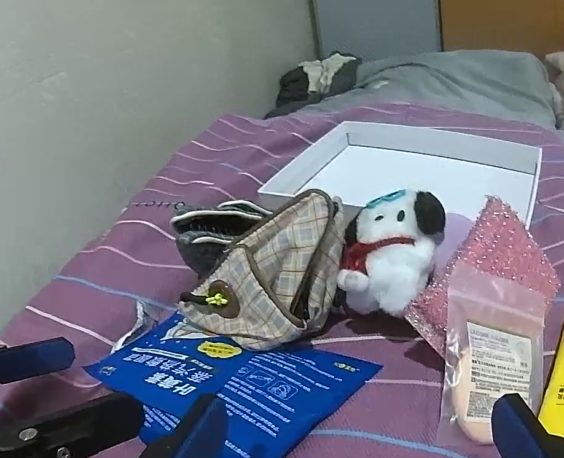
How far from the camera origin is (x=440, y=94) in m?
0.772

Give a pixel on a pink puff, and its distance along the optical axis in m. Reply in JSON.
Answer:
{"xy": [485, 368], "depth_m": 0.155}

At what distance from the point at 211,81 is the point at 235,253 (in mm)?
695

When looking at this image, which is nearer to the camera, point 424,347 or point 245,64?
point 424,347

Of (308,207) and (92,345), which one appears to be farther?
(92,345)

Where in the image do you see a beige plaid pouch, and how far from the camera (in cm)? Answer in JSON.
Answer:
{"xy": [270, 282], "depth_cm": 22.0}

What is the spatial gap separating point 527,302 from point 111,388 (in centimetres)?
24.7

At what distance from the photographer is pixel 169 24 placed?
0.668m

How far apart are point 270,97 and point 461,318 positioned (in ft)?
3.246

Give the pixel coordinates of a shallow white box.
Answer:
(525, 190)

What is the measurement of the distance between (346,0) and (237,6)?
0.483 m

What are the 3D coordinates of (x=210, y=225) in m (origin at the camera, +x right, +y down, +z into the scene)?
(-0.051, -0.003, 0.264)

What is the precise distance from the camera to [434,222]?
0.199 m

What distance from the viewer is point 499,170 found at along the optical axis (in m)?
0.397

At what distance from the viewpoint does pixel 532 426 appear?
6.9 centimetres

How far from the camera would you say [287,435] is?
0.481ft

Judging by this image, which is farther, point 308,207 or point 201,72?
point 201,72

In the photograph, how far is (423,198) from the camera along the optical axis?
0.209 metres

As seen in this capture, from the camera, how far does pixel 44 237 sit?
0.491 metres

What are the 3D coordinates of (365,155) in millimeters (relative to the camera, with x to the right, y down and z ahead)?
(109, -102, 500)
